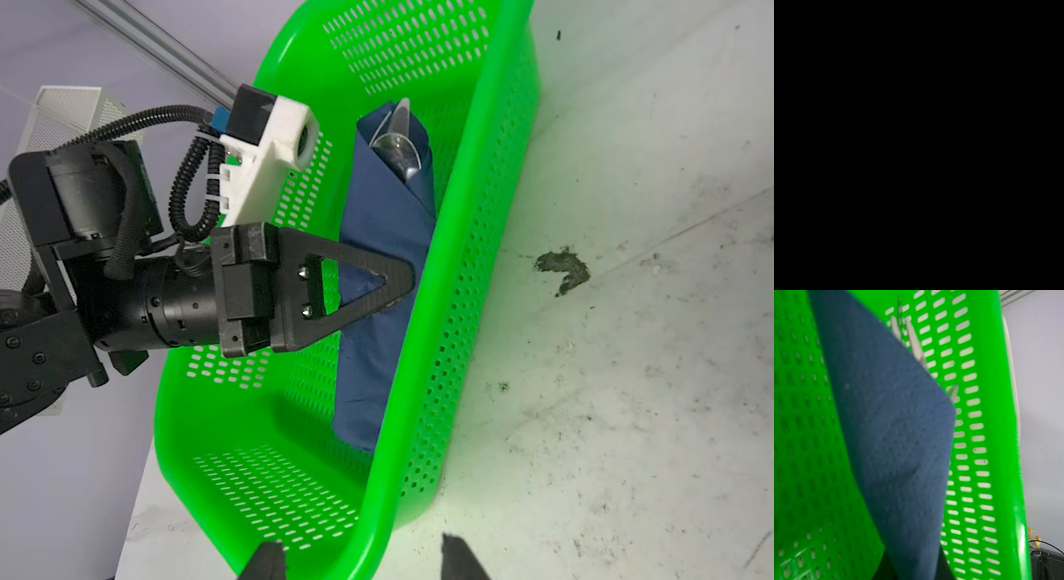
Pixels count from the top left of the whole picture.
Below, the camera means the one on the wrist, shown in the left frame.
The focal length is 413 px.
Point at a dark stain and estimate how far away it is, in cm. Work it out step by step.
Pixel: (561, 268)
Edges: (547, 252), (576, 286)
Apparent size = sqrt((576 - 547)^2 + (286 - 252)^2) = 45 px
Physical size ≈ 2.5 cm
Depth = focal length * physical size / apparent size = 413 * 2.5 / 45 = 22.9 cm
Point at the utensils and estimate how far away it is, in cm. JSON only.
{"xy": [402, 140], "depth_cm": 24.6}
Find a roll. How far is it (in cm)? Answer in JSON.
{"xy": [379, 363], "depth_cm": 25.1}
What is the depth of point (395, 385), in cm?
18.3
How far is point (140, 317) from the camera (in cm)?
24.4
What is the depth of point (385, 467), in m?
0.18
